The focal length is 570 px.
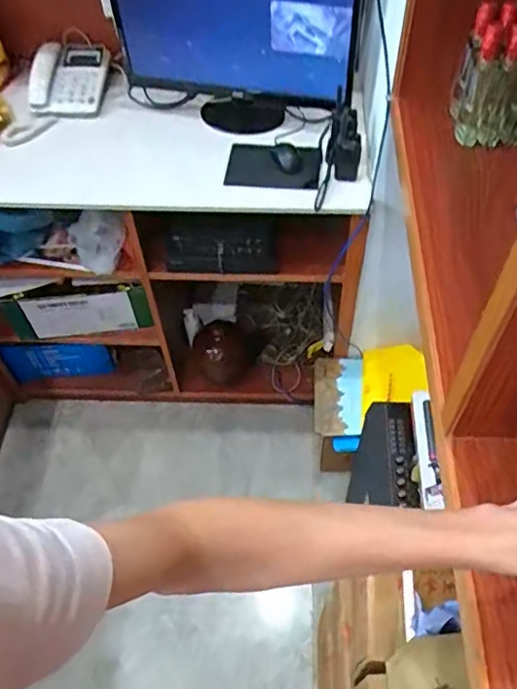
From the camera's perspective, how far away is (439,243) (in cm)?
77.9

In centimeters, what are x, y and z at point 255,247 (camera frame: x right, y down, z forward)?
(-0.5, -22.0, 133.8)

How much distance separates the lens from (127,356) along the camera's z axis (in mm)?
1695

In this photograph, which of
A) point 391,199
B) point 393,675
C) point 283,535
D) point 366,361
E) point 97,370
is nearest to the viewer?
point 283,535

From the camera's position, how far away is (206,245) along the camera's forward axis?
52.27 inches

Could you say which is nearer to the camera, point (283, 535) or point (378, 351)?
point (283, 535)

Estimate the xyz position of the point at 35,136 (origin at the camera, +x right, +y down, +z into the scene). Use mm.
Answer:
(-489, -453, 1338)

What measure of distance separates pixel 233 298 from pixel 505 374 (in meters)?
1.508

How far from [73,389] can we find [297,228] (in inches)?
36.36

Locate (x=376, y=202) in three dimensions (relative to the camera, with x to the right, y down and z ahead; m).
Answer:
(0.245, -0.292, 1.201)

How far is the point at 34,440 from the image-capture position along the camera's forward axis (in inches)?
73.09

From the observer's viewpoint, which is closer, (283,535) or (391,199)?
(283,535)

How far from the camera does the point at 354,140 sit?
1.173 meters

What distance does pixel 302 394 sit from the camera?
5.749ft

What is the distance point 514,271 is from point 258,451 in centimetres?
144.0

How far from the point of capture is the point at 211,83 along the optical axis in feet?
4.473

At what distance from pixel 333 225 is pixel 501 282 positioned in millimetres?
844

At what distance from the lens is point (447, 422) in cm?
57.1

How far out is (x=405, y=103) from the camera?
971 millimetres

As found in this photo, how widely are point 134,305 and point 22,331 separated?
336 millimetres

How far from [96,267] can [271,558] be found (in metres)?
1.107

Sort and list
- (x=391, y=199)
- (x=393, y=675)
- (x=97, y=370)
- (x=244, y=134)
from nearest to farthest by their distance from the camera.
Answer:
(x=393, y=675) → (x=391, y=199) → (x=244, y=134) → (x=97, y=370)

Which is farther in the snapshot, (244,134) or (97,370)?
(97,370)
